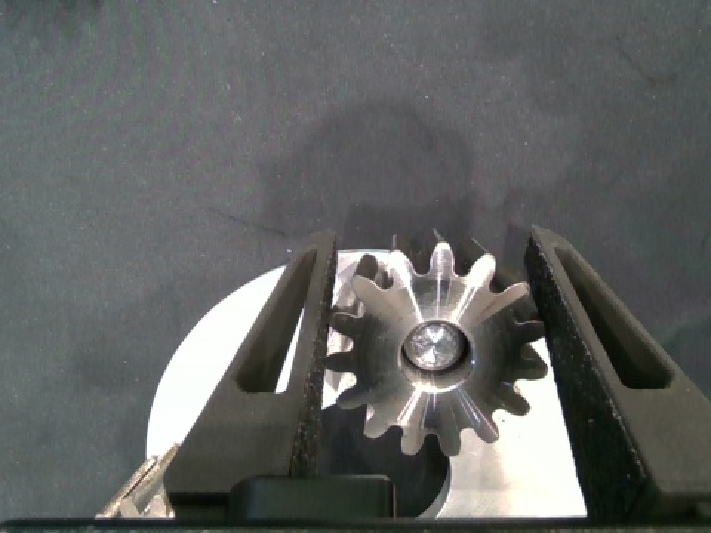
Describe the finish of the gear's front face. Shiny, with radial streaks of reflected light
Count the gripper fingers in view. Two
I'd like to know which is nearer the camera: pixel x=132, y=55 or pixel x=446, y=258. pixel x=446, y=258
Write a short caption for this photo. Metal gear between gripper fingers
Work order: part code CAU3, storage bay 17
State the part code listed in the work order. CAU3
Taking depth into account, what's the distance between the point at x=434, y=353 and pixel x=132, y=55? Looks like 11.8 centimeters.
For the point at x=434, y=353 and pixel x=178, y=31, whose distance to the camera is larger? That's pixel x=178, y=31.
